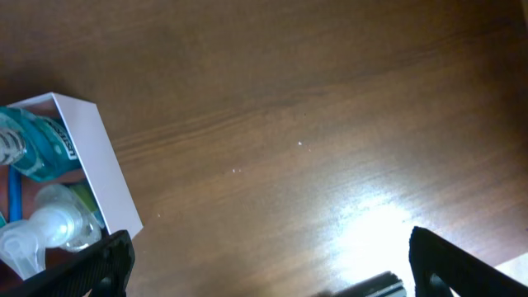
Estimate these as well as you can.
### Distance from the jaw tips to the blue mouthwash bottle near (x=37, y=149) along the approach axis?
150 mm

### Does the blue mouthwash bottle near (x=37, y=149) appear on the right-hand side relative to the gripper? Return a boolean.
false

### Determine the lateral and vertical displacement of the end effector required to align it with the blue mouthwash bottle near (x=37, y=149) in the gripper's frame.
left by 209 mm, down by 33 mm

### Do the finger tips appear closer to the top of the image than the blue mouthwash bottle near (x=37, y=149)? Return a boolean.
false

